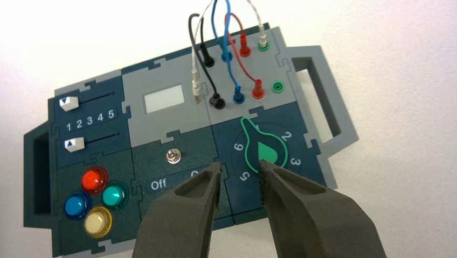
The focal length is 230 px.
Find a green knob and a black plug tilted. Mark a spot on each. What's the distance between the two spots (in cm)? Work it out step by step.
Green knob: pixel (263, 148), depth ≈ 22.6 cm
Black plug tilted: pixel (214, 99), depth ≈ 26.5 cm
Gap in the image plane ≈ 7.3 cm
Depth gap = 26.5 - 22.6 = 3.9 cm
Straight-line distance = √(gap in the image plane² + depth gap²) = √(7.3² + 3.9²) = 8.3 cm
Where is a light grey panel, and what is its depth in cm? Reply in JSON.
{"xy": [134, 107], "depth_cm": 28.2}
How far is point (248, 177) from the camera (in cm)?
24.1
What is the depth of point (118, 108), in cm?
28.5
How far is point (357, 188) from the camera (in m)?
0.262
